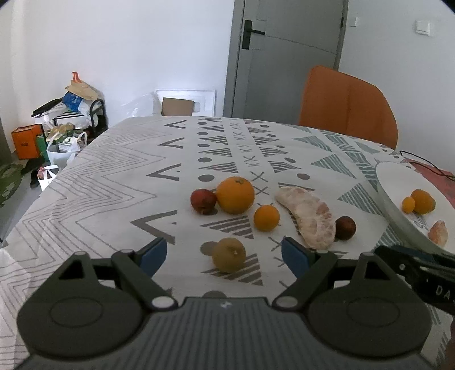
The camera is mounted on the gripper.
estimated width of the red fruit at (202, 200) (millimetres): 26
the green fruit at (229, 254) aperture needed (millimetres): 27
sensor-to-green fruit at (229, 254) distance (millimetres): 155
